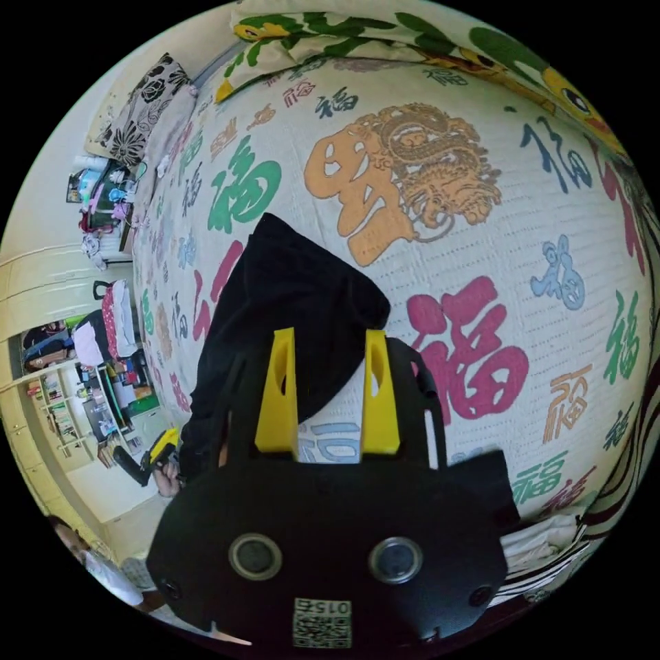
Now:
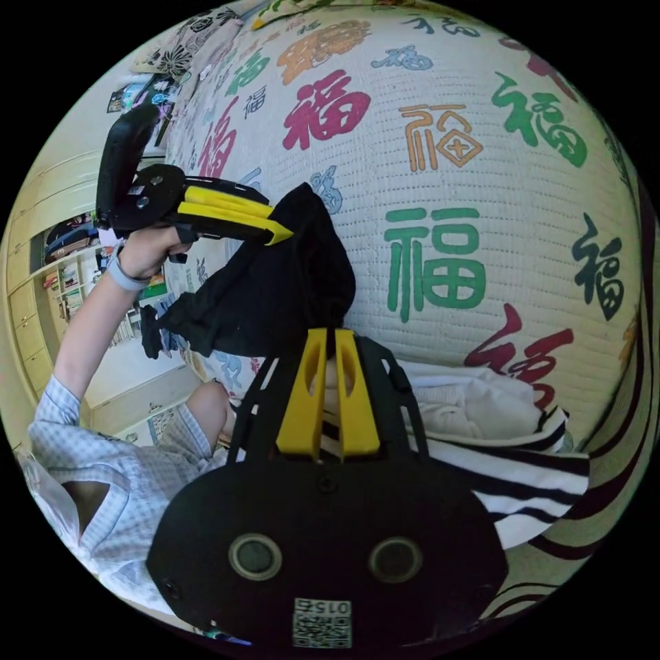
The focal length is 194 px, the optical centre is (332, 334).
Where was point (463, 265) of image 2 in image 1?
[551, 478]
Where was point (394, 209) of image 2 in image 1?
[523, 469]
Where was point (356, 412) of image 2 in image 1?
moved
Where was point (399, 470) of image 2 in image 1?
on the gripper
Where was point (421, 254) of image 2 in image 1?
[531, 484]
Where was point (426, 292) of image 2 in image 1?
[528, 496]
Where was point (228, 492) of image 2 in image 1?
on the gripper
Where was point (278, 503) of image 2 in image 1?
on the gripper
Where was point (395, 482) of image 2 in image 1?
on the gripper
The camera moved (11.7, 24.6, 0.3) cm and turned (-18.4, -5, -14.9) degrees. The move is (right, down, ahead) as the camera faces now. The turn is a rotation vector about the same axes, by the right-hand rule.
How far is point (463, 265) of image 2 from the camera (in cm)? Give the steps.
Same point in image 1: (551, 478)
Lens distortion: too large to triangulate
Depth by eye ≈ 12.1 cm
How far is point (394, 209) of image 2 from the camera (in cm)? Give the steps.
Same point in image 1: (523, 469)
Lens distortion: too large to triangulate
Depth by eye ≈ 13.2 cm
